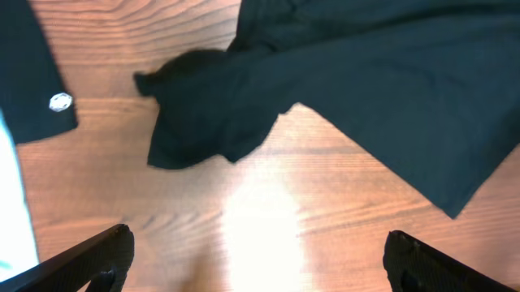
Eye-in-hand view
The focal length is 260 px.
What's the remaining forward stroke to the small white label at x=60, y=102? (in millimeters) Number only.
222
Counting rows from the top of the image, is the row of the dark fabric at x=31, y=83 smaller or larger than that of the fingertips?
Smaller.
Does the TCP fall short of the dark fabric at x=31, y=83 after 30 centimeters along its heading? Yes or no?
No.
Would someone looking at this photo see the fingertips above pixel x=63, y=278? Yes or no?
Yes.
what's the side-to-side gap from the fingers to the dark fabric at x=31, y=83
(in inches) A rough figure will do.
left: 10
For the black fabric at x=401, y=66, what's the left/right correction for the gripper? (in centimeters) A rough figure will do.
right: 19
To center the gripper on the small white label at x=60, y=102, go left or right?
left
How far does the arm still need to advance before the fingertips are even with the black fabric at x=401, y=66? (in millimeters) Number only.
289
